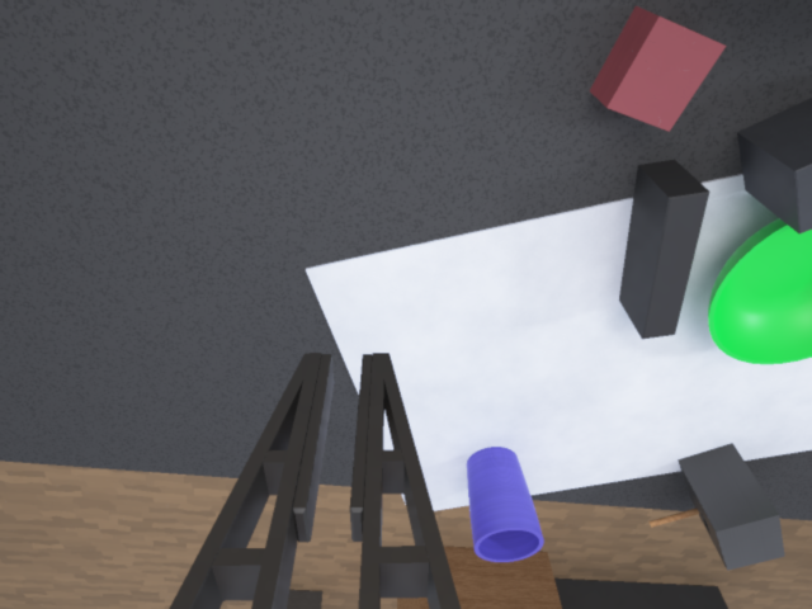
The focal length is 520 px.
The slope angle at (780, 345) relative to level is 59 deg.
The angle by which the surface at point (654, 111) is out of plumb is 90 deg.
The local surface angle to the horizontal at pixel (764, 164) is 90 deg.
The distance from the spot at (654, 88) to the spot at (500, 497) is 29.8 centimeters.
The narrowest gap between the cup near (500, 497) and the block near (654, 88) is 27.8 centimeters.
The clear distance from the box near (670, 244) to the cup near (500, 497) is 16.4 centimeters.
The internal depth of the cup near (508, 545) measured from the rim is 7.0 centimeters.
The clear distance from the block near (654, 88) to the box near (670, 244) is 2.7 centimeters.
